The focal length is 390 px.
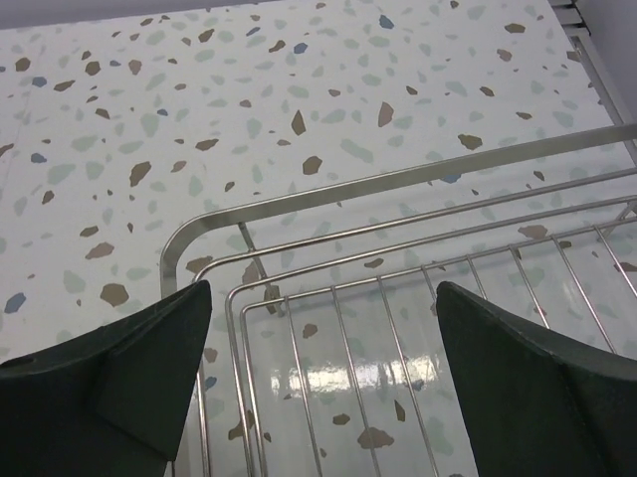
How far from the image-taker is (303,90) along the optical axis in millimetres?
347

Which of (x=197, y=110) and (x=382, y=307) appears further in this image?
(x=197, y=110)

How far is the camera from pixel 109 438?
8.4 centimetres

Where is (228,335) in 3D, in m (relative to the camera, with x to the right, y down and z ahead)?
(-0.065, 0.061, 0.260)

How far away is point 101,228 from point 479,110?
322 millimetres

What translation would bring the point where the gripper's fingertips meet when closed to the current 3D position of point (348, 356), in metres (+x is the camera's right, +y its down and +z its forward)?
(0.016, 0.054, 0.103)

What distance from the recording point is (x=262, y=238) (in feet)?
0.949

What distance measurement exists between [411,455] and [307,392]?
72mm

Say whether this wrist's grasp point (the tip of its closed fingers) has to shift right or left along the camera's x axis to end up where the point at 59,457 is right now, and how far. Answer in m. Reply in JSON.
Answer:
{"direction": "left", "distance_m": 0.047}

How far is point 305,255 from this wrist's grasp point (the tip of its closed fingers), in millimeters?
134

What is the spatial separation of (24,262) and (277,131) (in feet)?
0.711

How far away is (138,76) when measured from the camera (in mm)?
361

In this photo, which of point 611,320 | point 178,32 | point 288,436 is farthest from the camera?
point 178,32

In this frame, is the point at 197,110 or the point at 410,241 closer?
the point at 410,241

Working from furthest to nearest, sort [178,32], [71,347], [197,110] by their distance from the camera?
1. [178,32]
2. [197,110]
3. [71,347]

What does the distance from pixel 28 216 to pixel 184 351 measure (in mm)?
266

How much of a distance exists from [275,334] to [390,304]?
3.16 inches

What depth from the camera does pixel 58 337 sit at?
0.263 meters

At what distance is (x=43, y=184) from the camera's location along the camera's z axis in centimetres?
31.5

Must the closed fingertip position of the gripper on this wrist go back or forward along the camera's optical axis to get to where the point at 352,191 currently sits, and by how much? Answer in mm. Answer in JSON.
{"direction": "forward", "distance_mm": 29}

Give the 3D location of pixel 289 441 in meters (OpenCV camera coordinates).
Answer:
(-0.022, 0.119, 0.234)

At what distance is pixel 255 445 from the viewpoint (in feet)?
0.765

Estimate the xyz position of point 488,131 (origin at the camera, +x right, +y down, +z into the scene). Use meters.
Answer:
(0.134, -0.094, 0.324)

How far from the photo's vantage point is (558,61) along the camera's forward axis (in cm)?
35.4

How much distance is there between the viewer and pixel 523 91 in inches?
13.38

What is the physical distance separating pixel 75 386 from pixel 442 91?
34.8 cm

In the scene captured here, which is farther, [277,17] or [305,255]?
[277,17]
